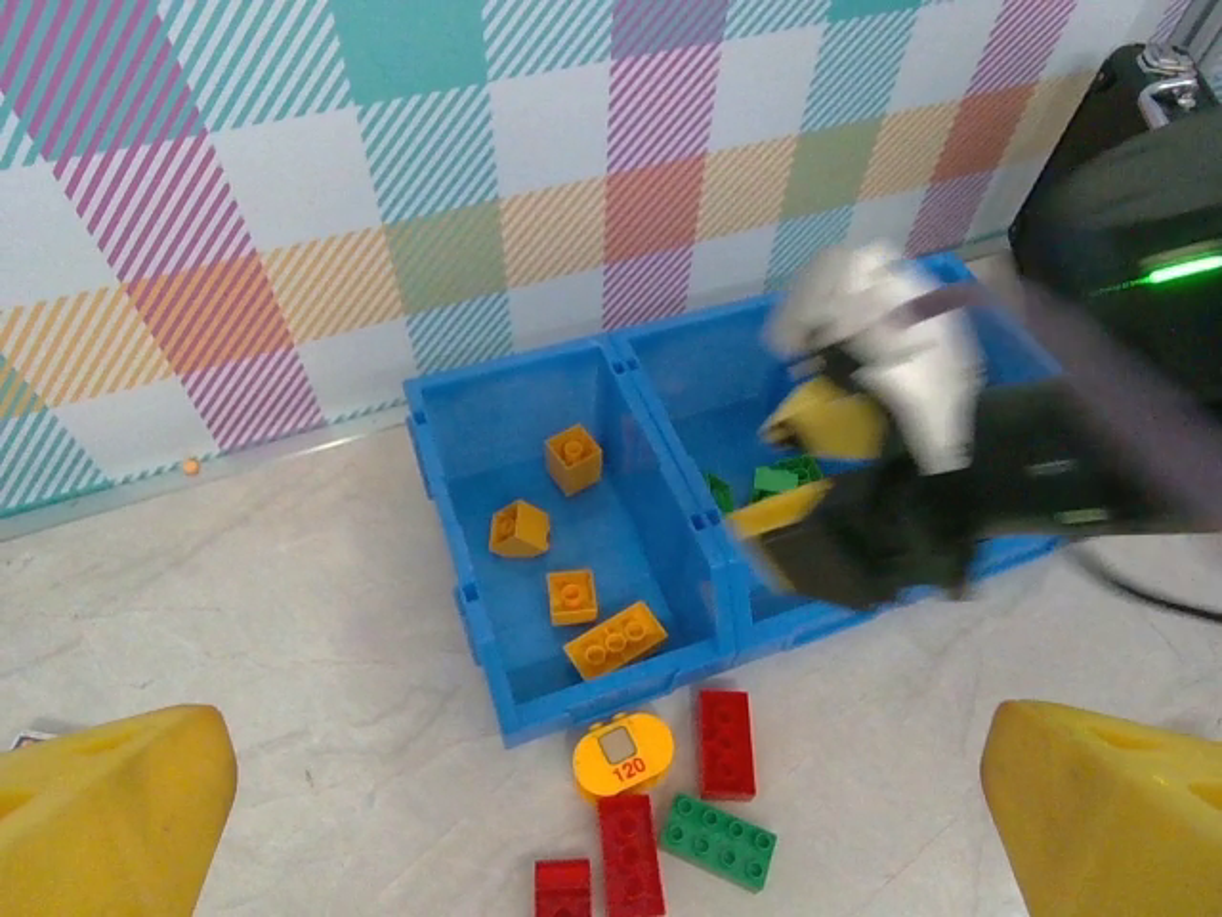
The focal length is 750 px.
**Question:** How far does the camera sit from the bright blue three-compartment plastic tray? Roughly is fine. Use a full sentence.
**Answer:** Relative to the camera, the bright blue three-compartment plastic tray sits at a depth of 22 inches.

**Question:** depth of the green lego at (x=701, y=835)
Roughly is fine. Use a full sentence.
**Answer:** The camera depth at the green lego at (x=701, y=835) is 17 inches.

